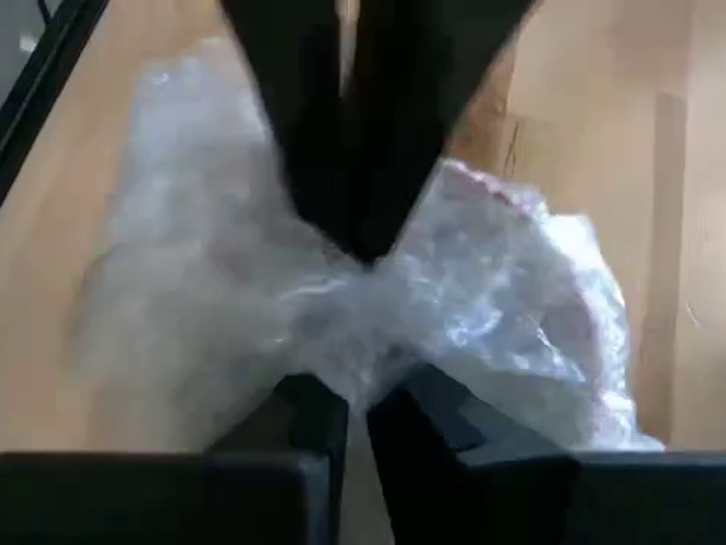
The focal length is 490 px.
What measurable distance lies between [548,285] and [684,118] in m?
0.140

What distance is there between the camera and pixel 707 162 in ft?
0.641

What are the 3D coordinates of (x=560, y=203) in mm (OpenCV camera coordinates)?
(70, -25, 181)

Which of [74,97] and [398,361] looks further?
[74,97]

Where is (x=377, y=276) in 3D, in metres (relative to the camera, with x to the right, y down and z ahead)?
(0.003, 0.001, 0.099)

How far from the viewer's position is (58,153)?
0.153 meters

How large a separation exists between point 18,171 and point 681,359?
0.232 meters

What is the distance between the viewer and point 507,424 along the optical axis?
0.067 m

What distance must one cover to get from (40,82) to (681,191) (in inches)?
9.15

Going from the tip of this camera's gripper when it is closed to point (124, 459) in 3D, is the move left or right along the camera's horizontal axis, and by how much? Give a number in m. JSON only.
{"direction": "left", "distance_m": 0.018}

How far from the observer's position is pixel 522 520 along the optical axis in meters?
0.044

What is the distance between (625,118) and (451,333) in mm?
143

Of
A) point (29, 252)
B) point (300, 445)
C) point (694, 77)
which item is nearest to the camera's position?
point (300, 445)

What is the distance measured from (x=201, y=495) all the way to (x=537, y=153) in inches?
7.00

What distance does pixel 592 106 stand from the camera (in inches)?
7.57

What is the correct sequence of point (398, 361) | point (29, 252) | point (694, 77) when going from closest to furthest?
point (398, 361) < point (29, 252) < point (694, 77)

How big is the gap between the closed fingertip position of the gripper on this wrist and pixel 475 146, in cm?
10.4

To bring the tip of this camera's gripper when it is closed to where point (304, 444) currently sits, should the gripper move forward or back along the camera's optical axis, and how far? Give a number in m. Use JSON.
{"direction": "back", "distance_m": 0.051}

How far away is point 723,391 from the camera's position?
17.8cm

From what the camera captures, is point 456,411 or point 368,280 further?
point 368,280

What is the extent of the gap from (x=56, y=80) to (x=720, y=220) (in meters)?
0.243

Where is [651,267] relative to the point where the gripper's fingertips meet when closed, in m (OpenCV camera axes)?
(0.101, -0.021, 0.073)

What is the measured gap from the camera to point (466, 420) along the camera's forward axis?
6.7 cm

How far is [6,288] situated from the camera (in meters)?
0.139

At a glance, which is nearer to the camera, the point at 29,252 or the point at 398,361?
the point at 398,361

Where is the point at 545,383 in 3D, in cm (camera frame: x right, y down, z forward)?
(3.6, 2.2, 10.0)

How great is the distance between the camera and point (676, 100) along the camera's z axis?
19.9cm
